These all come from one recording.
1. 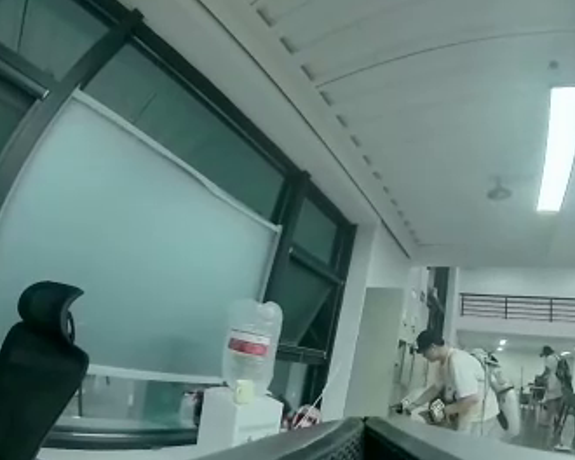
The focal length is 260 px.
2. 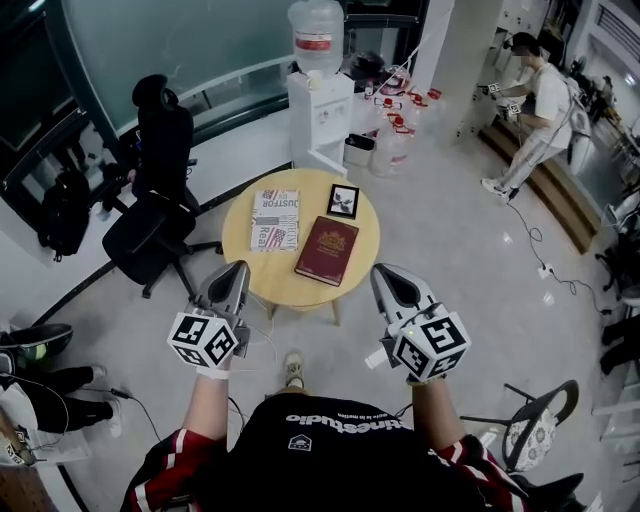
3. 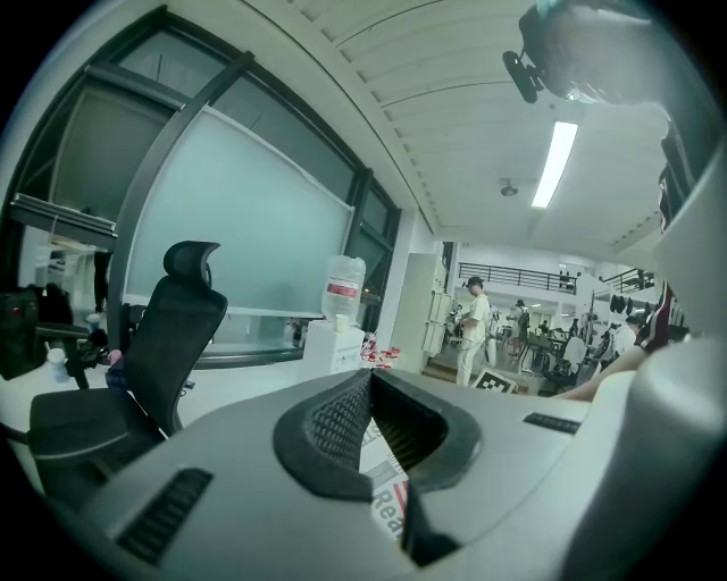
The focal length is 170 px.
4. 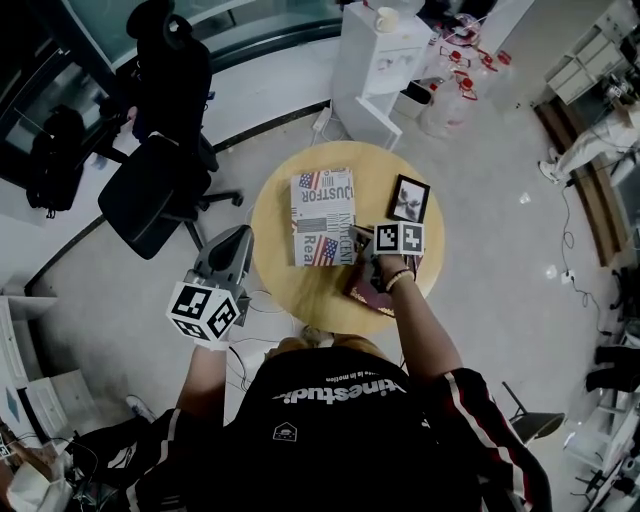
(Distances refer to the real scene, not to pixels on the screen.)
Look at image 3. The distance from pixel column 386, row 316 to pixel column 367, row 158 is 2.03 m.
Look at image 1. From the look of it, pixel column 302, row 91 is 1.90 m from the camera.
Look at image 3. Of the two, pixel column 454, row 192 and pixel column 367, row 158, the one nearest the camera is pixel column 367, row 158.
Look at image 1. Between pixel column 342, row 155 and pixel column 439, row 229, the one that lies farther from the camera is pixel column 439, row 229.
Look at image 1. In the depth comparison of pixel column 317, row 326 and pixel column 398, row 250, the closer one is pixel column 317, row 326.
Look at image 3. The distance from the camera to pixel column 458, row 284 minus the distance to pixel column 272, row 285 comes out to 5.37 m.
